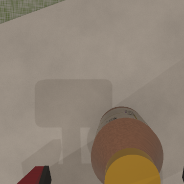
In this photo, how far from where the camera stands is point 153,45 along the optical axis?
261 mm

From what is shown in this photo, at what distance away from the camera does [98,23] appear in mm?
266

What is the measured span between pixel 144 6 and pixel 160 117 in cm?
12.6

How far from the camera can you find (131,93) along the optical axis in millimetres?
266

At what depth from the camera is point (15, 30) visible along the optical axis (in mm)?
274

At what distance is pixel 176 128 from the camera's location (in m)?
0.263

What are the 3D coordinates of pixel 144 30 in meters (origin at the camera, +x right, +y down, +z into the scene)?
(0.058, -0.069, 0.262)

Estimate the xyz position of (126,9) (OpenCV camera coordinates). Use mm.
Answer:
(39, -93, 262)

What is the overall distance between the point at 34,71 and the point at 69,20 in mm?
69

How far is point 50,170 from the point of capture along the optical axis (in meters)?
0.277

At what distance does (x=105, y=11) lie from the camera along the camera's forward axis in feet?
0.867

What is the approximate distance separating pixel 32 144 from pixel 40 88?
6.4cm

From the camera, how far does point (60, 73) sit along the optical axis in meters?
0.271

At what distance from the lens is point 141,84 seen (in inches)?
10.41

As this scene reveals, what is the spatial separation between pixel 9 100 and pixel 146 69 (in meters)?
0.157

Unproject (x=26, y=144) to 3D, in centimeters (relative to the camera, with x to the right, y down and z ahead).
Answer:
(-7.3, 6.0, 27.8)
